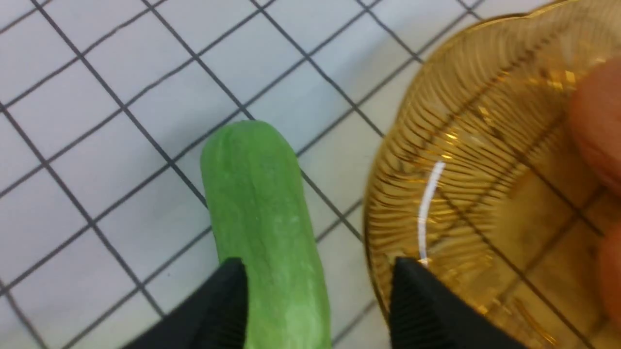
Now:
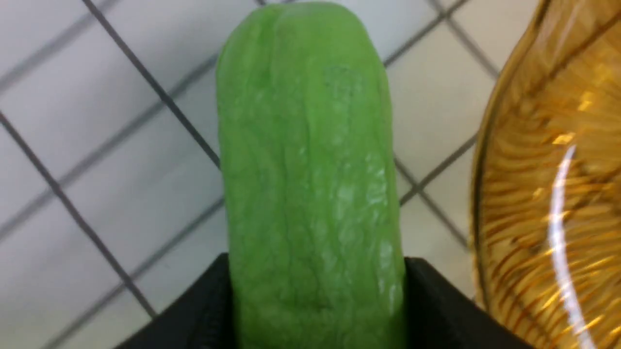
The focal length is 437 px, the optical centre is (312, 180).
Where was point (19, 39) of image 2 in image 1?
[69, 123]
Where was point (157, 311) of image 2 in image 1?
[163, 306]
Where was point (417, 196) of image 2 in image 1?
[342, 223]
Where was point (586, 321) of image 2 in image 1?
hidden
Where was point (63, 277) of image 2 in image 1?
[98, 285]
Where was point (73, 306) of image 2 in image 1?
[105, 304]
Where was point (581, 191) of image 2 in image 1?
[447, 218]
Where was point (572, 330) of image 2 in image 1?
hidden
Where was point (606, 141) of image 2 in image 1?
[462, 186]
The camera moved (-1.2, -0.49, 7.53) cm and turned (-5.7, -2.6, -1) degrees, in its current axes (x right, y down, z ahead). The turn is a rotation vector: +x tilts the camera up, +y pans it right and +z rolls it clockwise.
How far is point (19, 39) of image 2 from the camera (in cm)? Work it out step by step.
Match in image 1: (69, 123)
Lens distortion: small
Without the rotation = (69, 123) rotated by (5.7, 2.6, 1) degrees = (92, 76)
Shift in x = 92 − 19 = 73 px
Pixels from centre = 92 − 312 = -220 px
Depth = (focal length × move right − pixels from centre × move ahead) / shift = (437 × (-1.2) − (-220) × 7.53) / 73 = (-524.4 − (-1656.6)) / 73 = 1132.2 / 73 = 15.5 cm
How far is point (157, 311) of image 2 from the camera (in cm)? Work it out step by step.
Match in image 1: (163, 306)
Lens distortion: small
Without the rotation = (163, 306) rotated by (5.7, 2.6, 1) degrees = (186, 256)
Shift in y = 256 − 311 = -55 px
Pixels from centre = 256 − 180 = 76 px
Depth = (focal length × move down − pixels from centre × move ahead) / shift = (437 × (-0.49) − 76 × 7.53) / (-55) = (-214.13 − 572.28) / (-55) = -786.41 / (-55) = 14.3 cm
